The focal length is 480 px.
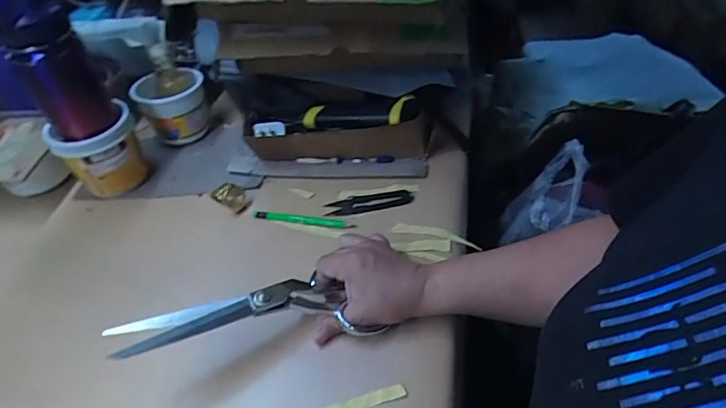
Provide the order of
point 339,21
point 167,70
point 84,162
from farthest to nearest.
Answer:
point 167,70, point 84,162, point 339,21

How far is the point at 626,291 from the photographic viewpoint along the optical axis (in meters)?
0.22

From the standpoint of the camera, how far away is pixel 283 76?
59.4 cm

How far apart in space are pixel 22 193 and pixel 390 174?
0.46m

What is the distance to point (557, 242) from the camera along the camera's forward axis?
39.3 centimetres

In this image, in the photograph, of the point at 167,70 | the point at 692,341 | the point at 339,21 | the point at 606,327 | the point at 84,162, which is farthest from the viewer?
the point at 167,70

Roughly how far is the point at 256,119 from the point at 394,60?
211 mm

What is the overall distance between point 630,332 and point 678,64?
0.94m

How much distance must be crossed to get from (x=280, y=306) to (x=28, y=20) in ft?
1.18

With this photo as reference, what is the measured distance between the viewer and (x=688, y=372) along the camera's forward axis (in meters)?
0.18

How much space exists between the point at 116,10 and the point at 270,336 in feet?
1.81

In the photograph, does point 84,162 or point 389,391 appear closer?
point 389,391

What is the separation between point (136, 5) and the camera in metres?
0.71

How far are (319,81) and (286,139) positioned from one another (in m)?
0.08

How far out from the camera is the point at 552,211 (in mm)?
530

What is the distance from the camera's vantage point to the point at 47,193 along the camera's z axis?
623 mm

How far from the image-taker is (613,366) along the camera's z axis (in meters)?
0.20

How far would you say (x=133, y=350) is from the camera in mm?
379

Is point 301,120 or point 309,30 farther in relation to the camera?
point 301,120

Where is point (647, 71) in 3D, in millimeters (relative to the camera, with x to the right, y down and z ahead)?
(562, -261, 958)

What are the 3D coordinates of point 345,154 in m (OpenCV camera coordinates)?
(-0.021, -0.062, 0.598)

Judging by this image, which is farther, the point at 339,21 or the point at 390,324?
the point at 339,21

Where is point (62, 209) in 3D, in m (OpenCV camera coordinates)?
(-0.372, 0.007, 0.599)
